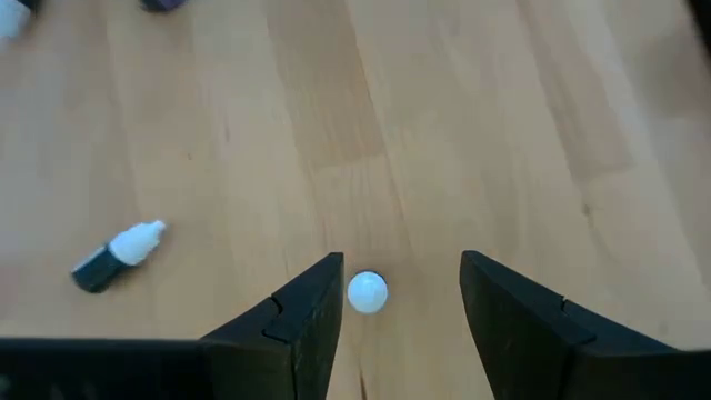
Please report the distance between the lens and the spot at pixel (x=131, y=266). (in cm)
~19.3 cm
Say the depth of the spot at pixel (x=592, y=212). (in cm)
~19.0 cm
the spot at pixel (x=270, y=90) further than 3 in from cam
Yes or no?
yes
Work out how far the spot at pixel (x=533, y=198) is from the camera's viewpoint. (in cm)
~19.2 cm
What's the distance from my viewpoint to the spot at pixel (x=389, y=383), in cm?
~18.1 cm
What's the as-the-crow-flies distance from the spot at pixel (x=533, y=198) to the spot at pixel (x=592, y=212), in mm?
~32 mm
